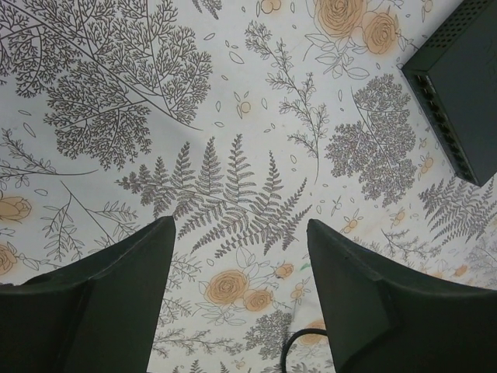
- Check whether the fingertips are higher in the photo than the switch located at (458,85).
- No.
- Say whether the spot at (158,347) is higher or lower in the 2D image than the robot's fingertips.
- Lower.
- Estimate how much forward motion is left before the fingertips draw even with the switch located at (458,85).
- 130 mm.
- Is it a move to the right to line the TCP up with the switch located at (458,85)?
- Yes.
